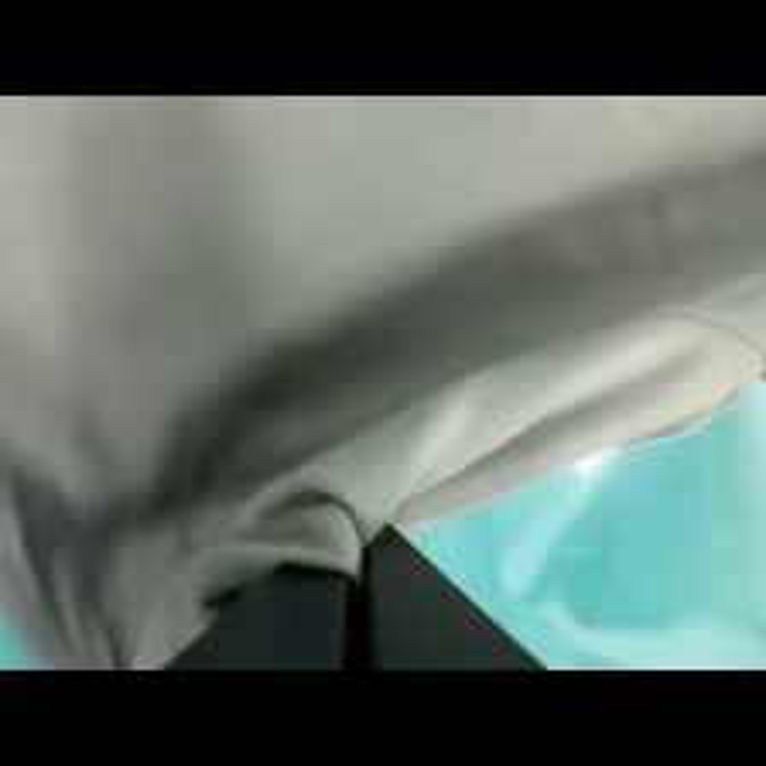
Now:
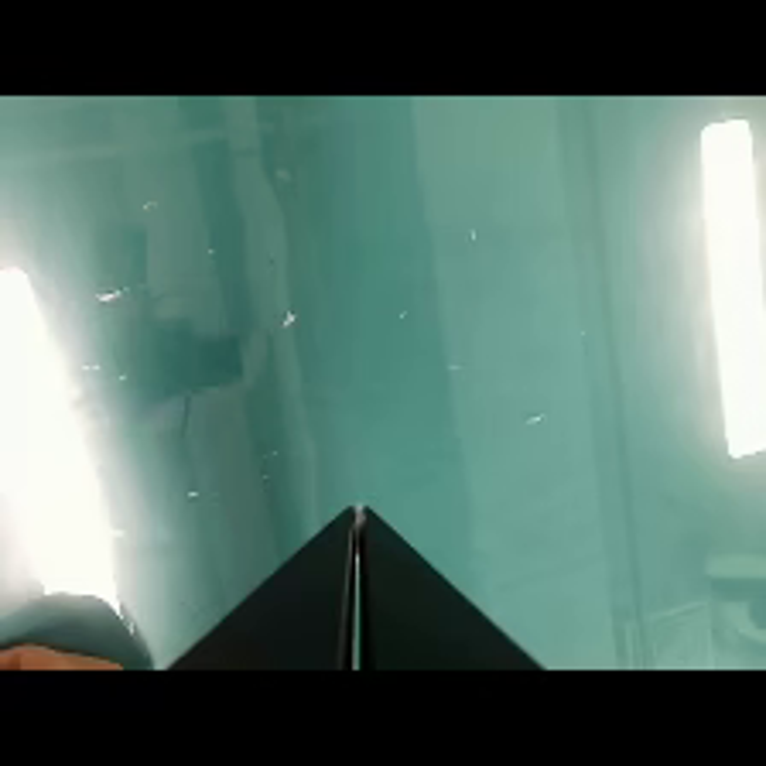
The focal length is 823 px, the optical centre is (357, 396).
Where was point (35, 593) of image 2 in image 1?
out of view
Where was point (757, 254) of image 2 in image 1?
out of view
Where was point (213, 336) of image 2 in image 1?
out of view
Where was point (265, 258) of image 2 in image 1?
out of view
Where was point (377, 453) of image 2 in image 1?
out of view
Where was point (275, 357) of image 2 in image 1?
out of view
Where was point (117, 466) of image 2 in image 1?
out of view
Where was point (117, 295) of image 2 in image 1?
out of view
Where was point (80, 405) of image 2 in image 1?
out of view
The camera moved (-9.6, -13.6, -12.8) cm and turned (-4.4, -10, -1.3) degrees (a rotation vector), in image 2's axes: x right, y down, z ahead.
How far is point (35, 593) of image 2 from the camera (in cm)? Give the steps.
Same point in image 1: out of view, so can't triangulate
Depth: about 35.8 cm
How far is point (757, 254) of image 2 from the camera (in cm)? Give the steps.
Same point in image 1: out of view, so can't triangulate
Depth: about 41.1 cm
